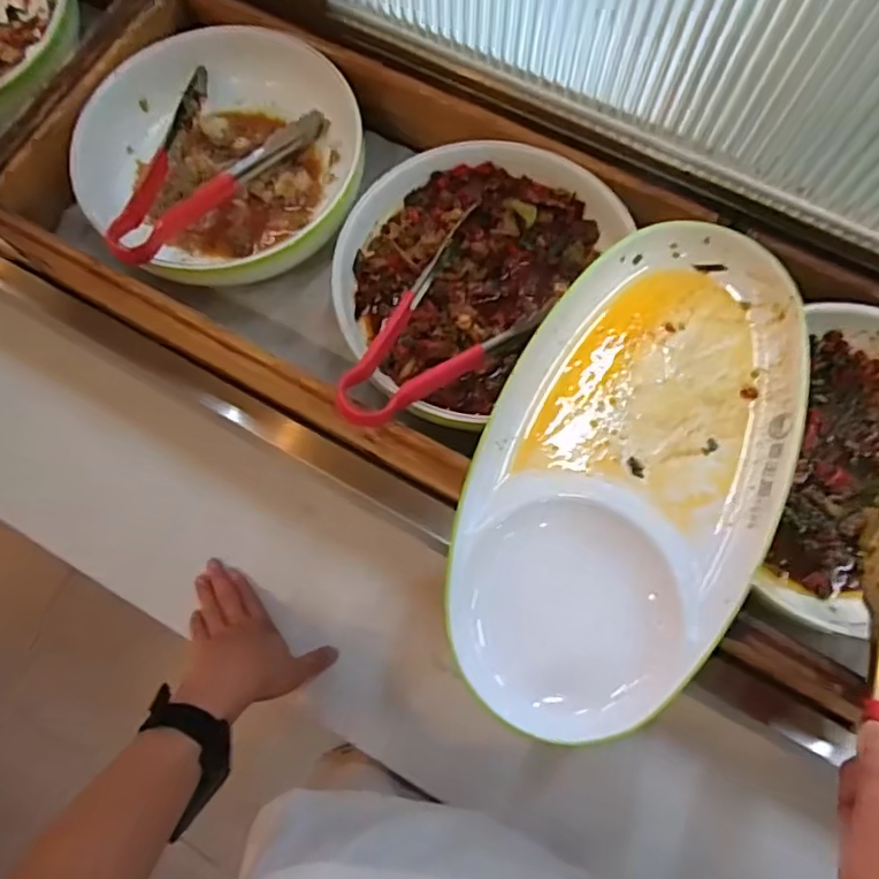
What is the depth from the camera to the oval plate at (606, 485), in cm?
44.9
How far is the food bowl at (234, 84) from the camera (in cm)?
58.1
